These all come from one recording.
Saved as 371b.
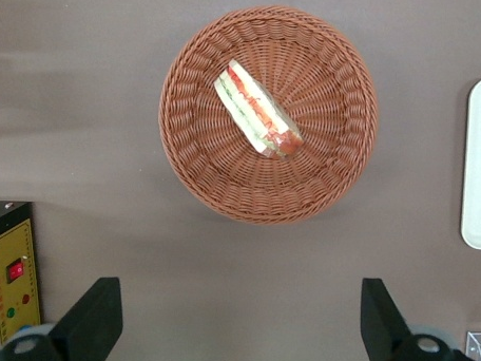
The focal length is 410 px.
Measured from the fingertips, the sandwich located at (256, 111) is 13.8 in away.
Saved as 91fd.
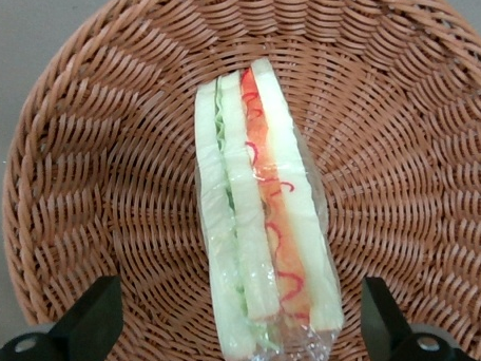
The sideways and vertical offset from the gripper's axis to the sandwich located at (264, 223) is 0.3 in to the right and 0.9 in up.
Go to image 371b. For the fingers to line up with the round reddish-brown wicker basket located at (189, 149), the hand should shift 4.2 in to the left.
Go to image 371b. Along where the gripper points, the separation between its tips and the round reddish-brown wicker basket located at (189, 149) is 16.7 in.
